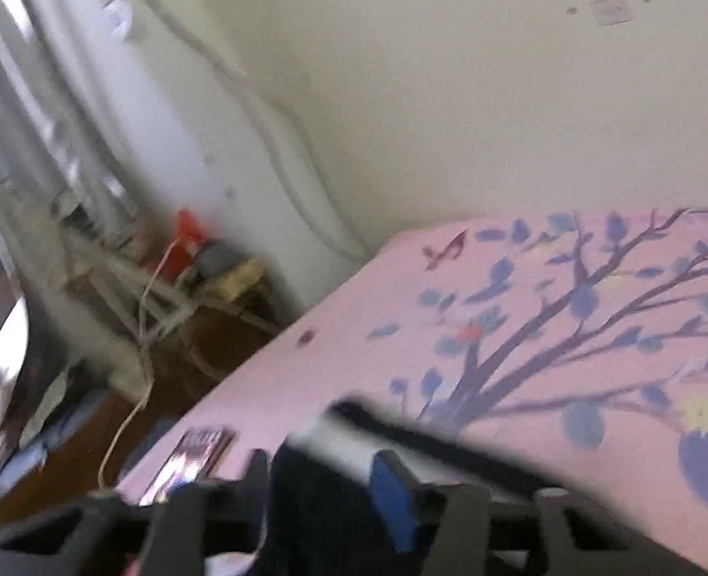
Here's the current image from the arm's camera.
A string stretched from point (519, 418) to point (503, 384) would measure 4 cm.
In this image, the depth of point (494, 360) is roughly 38 cm.
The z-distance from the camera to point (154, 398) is 69 cm.
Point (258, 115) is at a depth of 75 cm.
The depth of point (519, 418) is 31 cm.
